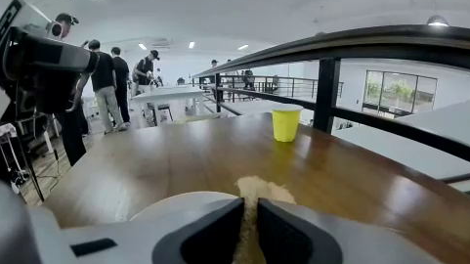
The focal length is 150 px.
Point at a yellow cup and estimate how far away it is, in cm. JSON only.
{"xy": [285, 115], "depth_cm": 30.6}
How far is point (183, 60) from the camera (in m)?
4.310
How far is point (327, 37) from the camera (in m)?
0.366
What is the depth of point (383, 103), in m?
4.218
